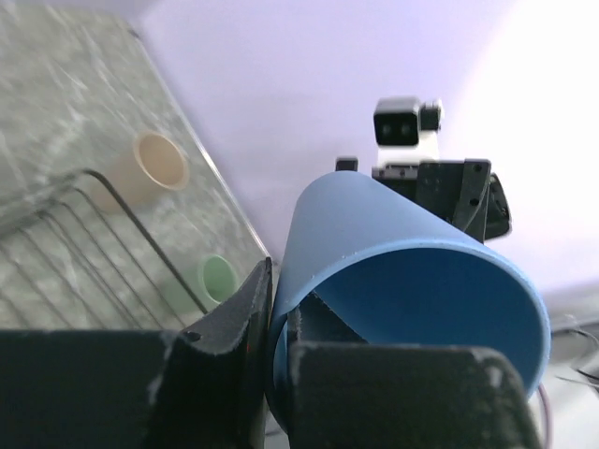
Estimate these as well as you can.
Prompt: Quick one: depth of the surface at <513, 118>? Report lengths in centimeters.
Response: 69.8 cm.

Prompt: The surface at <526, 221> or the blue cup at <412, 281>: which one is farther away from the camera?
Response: The more distant is the surface at <526, 221>.

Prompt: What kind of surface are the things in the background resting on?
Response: A grey, mottled tabletop or counter

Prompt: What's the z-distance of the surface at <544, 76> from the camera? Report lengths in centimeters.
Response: Roughly 66.1 cm.

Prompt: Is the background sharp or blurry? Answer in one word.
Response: Blurry

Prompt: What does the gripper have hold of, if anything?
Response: The gripper is holding a light blue cup.

